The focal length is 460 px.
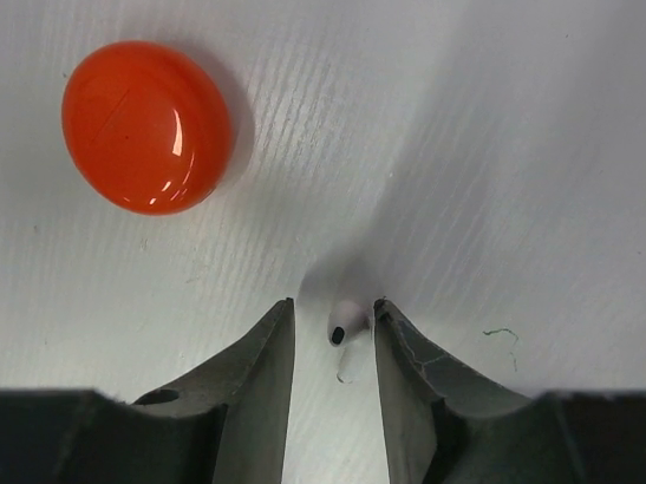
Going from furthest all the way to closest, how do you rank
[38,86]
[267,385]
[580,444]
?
[38,86], [267,385], [580,444]

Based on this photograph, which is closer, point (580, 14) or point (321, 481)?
point (580, 14)

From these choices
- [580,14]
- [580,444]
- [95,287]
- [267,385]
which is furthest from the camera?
[95,287]

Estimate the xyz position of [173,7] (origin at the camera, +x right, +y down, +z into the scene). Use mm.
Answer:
(-43, -67, 135)

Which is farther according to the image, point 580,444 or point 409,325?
point 409,325

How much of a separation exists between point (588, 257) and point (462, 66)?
66 millimetres

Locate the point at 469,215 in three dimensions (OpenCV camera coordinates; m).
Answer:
(0.043, -0.008, 0.135)

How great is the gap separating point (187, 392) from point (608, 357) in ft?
0.42

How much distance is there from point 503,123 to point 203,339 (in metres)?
0.12

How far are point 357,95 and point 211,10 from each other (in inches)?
1.87

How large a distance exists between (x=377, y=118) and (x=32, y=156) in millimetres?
119

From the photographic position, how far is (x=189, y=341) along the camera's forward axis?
0.566ft

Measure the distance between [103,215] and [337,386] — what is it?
0.335 ft

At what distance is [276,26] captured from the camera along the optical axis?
0.13m

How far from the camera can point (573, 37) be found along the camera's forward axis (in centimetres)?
11.5

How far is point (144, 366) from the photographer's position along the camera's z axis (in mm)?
181

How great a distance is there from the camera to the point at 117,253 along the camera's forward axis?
0.17 m

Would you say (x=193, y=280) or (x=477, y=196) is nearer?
(x=477, y=196)

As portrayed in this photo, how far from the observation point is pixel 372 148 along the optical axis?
0.14 meters

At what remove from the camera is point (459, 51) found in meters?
0.12

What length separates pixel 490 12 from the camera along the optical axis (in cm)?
11.7

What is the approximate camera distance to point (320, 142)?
0.452ft

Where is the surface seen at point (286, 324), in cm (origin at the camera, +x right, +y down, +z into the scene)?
(-1.0, 2.3, 12.6)
